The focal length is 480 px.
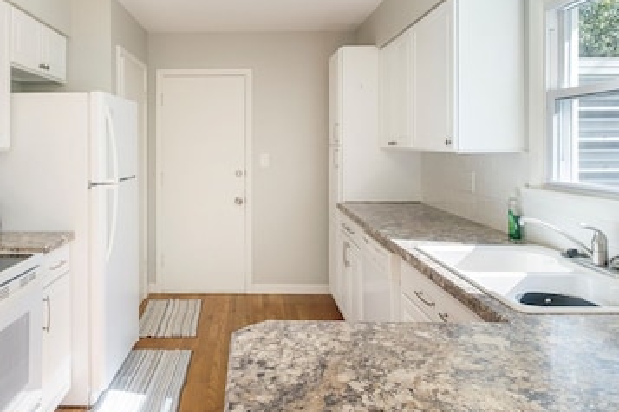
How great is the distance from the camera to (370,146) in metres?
3.69

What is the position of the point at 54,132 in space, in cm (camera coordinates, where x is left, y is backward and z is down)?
(136, -232, -39)

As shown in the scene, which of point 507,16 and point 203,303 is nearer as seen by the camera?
point 507,16

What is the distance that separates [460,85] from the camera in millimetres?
2397

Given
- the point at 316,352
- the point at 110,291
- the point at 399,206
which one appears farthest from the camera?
the point at 399,206

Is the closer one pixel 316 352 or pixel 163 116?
pixel 316 352

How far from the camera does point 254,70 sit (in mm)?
4132

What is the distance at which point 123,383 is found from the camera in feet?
9.10

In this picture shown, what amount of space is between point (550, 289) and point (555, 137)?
777mm

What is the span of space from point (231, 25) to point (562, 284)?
3.04 m

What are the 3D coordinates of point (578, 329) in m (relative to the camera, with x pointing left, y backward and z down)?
(-0.62, -1.29, 0.28)

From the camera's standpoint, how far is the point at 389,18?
329 centimetres

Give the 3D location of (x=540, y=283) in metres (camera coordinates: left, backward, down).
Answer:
(-0.82, -1.95, 0.26)

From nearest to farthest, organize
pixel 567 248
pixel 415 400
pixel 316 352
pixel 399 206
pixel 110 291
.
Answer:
1. pixel 415 400
2. pixel 316 352
3. pixel 567 248
4. pixel 110 291
5. pixel 399 206

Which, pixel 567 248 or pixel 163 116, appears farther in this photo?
pixel 163 116

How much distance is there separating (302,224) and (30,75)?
2605 millimetres

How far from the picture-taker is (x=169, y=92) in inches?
160

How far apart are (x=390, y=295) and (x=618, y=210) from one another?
0.99 meters

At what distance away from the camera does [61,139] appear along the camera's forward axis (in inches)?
91.6

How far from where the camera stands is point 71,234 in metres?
2.36

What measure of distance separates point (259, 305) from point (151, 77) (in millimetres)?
2207

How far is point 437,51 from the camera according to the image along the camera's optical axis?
101 inches

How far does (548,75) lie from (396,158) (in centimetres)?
149
